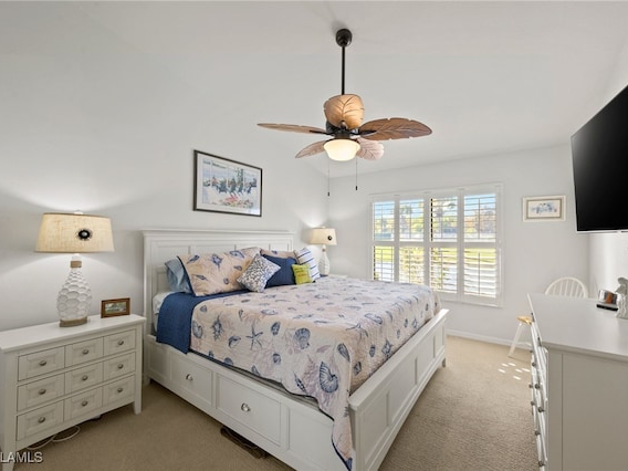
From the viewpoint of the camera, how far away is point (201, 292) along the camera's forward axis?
244cm

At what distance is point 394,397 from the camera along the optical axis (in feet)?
5.92

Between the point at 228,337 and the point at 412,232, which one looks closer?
the point at 228,337

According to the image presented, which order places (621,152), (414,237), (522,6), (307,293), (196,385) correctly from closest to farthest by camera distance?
1. (621,152)
2. (522,6)
3. (196,385)
4. (307,293)
5. (414,237)

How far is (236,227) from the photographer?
356 centimetres

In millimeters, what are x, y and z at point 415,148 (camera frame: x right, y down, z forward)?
(1378, -1176, 3705)

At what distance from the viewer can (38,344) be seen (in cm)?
173

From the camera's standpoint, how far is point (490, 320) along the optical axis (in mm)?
3607

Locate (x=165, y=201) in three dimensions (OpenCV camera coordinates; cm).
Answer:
(-155, -35, 291)

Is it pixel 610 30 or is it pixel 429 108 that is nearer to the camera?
pixel 610 30

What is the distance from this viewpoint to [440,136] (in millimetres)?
3312

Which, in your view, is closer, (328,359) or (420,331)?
(328,359)

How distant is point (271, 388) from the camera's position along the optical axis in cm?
169

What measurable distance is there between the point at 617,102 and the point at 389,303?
66.8 inches

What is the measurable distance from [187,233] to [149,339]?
1083 millimetres

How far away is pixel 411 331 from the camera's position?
228cm

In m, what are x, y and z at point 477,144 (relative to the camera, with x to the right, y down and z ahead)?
(2.05, -1.14, 3.40)

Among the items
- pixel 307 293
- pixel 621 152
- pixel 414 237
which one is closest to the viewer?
pixel 621 152

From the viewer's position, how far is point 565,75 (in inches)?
85.3

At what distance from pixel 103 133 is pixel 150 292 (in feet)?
4.88

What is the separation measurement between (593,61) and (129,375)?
13.7 feet

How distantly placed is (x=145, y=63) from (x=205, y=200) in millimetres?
1413

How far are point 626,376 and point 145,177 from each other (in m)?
3.50
